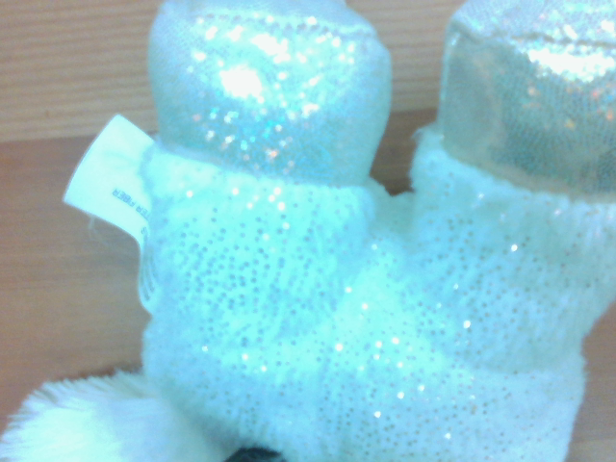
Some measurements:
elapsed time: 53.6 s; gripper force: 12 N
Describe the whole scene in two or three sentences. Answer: A pale, bluish-white plush toy with glittery specks lies on a brown wooden surface, seen from up close. Its two legs point toward the top of the photo and end in shiny, sparkly fabric. A pale fabric tag sticks out from its left side, and a fluffy part shows at the lower left.
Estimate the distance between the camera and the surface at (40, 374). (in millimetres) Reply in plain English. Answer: That's 171 mm.
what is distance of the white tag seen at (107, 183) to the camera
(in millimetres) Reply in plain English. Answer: 142 mm.
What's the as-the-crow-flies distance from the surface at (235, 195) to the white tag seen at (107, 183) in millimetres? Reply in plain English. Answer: Just about 59 mm.
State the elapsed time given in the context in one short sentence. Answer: The elapsed time is 53.6 s.
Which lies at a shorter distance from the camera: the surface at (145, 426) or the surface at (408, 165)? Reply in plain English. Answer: Looks like the surface at (145, 426).
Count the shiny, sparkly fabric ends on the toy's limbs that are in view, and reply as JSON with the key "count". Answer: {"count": 2}
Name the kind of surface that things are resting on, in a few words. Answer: A brown wooden surface.
